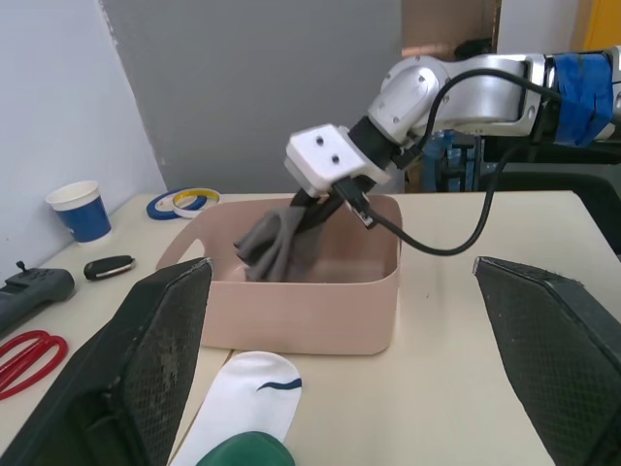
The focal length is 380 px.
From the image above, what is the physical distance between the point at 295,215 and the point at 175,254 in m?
0.167

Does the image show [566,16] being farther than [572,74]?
Yes

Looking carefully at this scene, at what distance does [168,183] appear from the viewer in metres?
0.925

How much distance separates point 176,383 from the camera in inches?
2.88

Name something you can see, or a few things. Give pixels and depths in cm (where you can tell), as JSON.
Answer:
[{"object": "grey socks", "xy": [277, 243], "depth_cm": 36.7}, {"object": "pale pink container", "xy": [300, 316]}]

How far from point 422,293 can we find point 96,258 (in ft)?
1.716

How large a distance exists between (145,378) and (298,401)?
0.309 m

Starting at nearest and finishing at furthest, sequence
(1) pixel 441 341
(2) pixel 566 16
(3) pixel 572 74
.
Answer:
(3) pixel 572 74 → (1) pixel 441 341 → (2) pixel 566 16

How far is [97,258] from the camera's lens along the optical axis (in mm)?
633

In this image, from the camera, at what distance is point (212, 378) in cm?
37.8

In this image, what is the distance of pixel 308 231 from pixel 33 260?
52.8 cm

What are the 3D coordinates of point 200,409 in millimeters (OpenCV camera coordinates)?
(-100, 163, 346)

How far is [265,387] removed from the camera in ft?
1.169

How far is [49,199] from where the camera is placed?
639mm

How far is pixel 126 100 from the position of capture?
80.2 cm

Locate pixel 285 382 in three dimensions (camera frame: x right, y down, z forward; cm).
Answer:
(-2.3, 14.3, 35.7)

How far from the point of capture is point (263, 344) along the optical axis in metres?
0.391

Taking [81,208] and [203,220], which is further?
[81,208]
